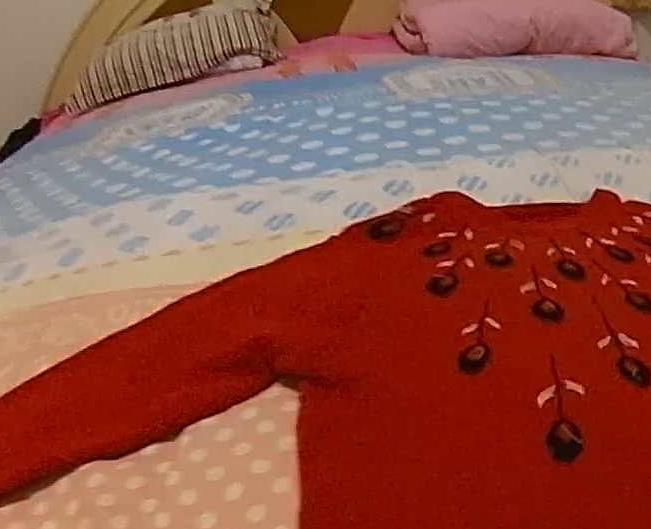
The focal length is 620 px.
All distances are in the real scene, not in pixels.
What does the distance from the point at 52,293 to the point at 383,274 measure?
0.32 meters

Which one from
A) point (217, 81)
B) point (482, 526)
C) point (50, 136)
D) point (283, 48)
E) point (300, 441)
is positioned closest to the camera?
point (482, 526)

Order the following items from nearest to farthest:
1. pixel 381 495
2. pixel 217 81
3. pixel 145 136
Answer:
pixel 381 495 → pixel 145 136 → pixel 217 81

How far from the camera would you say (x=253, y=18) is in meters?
1.72

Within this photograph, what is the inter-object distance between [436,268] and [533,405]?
169 millimetres

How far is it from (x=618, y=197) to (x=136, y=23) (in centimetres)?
178.3

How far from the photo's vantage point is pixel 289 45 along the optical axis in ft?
6.00

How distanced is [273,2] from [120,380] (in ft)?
5.61

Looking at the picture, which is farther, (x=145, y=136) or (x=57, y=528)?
(x=145, y=136)

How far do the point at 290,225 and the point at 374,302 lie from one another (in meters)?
0.19

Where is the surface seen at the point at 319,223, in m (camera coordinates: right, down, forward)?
(-0.006, -0.038, 0.565)

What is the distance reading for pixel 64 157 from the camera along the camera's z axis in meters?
1.11

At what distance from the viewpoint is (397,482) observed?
10.21 inches

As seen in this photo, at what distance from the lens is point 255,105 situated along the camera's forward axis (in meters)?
1.15

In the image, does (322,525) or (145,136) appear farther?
(145,136)

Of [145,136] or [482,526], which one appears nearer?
[482,526]

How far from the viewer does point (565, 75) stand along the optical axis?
44.38 inches

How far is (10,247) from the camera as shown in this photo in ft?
2.25

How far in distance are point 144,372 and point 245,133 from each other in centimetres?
60.0

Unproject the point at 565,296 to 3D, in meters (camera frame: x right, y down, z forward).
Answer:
(0.159, 0.019, 0.385)

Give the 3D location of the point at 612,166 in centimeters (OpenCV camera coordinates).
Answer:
(30.7, -11.7, 61.6)

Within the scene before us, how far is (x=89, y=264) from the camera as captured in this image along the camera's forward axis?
57.6 cm

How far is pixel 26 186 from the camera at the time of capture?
987 millimetres
